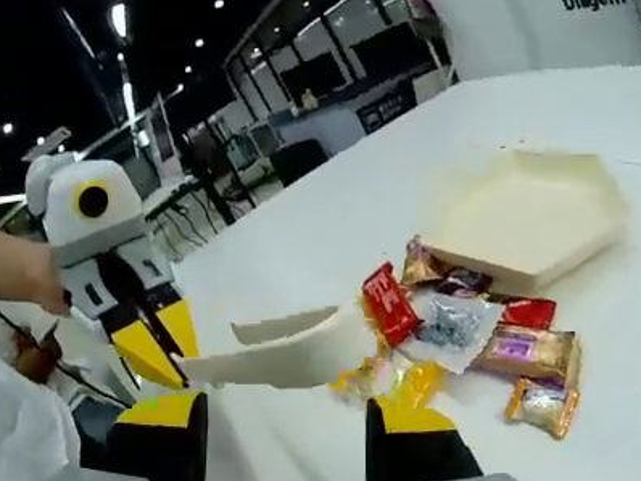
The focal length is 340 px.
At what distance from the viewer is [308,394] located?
0.812ft

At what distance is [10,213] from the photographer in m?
3.463

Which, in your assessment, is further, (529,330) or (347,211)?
(347,211)

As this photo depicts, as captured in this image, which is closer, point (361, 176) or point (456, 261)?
point (456, 261)

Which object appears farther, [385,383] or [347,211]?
[347,211]

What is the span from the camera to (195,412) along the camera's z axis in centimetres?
8.6

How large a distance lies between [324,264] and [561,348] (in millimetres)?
296

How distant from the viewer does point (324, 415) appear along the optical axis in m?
0.223

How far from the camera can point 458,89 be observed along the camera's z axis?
3.208ft

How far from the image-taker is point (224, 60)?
198.23 inches

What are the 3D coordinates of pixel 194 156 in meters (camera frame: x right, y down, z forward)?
(-0.388, -0.263, 0.984)

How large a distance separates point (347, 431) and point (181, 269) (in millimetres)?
567

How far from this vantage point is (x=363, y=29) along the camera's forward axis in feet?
11.998

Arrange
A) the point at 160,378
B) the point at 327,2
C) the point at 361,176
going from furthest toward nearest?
the point at 327,2
the point at 361,176
the point at 160,378

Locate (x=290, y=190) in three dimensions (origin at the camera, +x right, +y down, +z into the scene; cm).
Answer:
(-6.8, -11.6, 78.1)

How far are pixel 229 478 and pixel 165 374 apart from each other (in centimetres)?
11.9

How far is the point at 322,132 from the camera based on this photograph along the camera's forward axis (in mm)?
2663

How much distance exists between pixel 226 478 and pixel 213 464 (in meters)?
0.022

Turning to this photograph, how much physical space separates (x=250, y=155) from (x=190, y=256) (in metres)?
4.467

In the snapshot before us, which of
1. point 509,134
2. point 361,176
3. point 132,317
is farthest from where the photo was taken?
point 361,176

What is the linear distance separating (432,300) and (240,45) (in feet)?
19.044

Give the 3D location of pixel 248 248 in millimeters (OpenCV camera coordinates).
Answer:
(-125, 14, 586)

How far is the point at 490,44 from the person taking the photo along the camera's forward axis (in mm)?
2016
